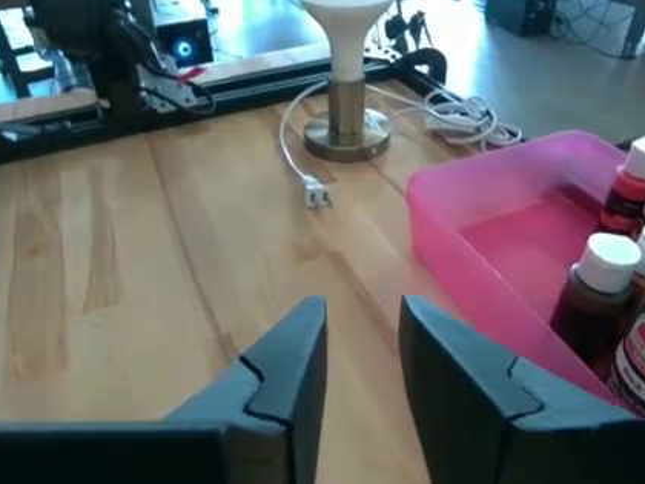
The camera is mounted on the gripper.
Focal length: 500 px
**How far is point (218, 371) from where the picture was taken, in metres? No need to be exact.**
approximately 0.34m

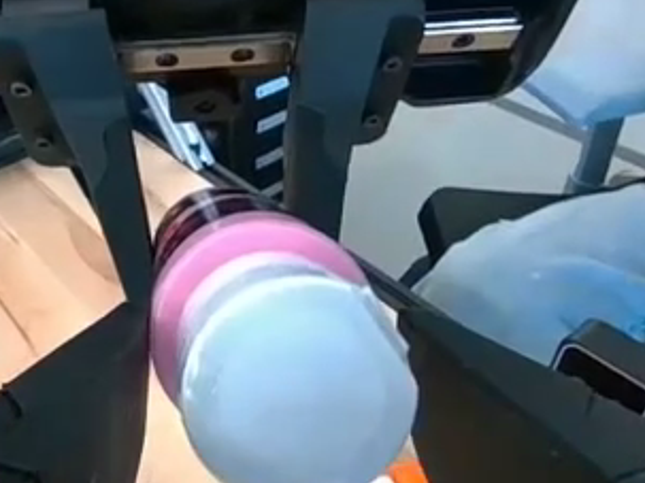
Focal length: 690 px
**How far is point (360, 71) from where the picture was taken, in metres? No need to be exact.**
approximately 0.16m

